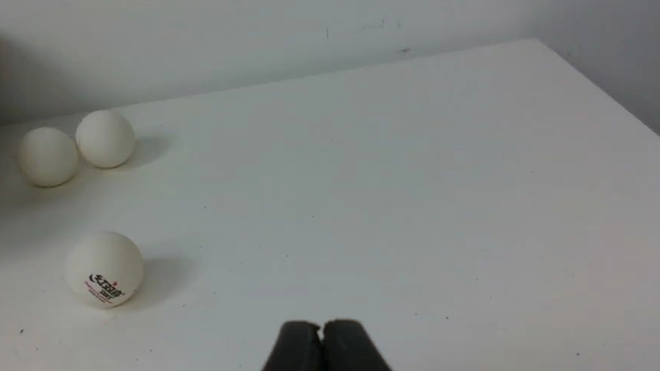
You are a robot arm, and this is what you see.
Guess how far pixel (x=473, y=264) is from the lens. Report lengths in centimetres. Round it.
38 cm
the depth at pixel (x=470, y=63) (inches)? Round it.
24 in
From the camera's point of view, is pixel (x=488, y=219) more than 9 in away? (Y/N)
Y
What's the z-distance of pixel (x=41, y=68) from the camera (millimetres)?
549 mm
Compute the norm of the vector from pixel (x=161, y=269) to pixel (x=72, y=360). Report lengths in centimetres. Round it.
8 cm
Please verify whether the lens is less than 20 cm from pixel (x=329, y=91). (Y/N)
N
